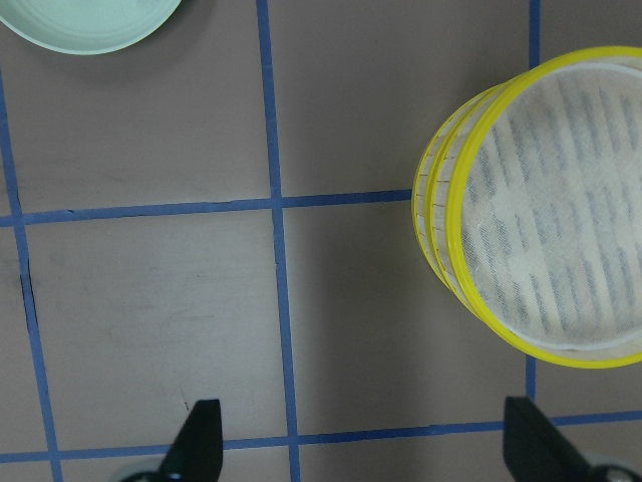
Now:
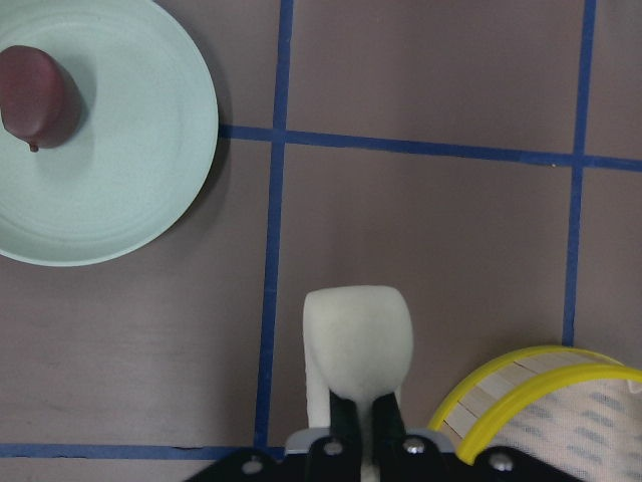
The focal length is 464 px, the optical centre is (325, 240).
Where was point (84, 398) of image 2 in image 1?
[135, 169]
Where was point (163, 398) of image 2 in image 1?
[194, 164]
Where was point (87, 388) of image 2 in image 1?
[136, 161]
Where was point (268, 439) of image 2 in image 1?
[282, 191]
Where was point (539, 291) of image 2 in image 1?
[504, 42]
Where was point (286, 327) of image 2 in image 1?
[284, 97]
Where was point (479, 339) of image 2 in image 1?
[452, 91]
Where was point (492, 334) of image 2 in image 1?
[463, 86]
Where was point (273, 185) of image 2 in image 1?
out of view
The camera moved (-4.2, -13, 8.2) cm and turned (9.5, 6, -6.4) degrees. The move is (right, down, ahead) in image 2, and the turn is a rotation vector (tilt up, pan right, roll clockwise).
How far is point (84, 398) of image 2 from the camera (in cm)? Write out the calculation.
Same point in image 1: (135, 169)
Lens distortion: small
Without the rotation = (135, 169) rotated by (-9.5, -6, 6.4) degrees = (84, 221)
Parallax in y = 221 - 398 = -177 px
Pixels from centre = 221 - 240 = -19 px
Depth = (focal length * move down - pixels from centre * move ahead) / parallax = (464 * (-13) - (-19) * 8.2) / (-177) = (-6032 - (-155.8)) / (-177) = -5876.2 / (-177) = 33.2 cm
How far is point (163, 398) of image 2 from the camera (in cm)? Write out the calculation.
Same point in image 1: (194, 164)
Lens distortion: small
Without the rotation = (194, 164) rotated by (-9.5, -6, 6.4) degrees = (148, 223)
Parallax in y = 223 - 398 = -175 px
Pixels from centre = 223 - 240 = -17 px
Depth = (focal length * move down - pixels from centre * move ahead) / parallax = (464 * (-13) - (-17) * 8.2) / (-175) = (-6032 - (-139.4)) / (-175) = -5892.6 / (-175) = 33.7 cm
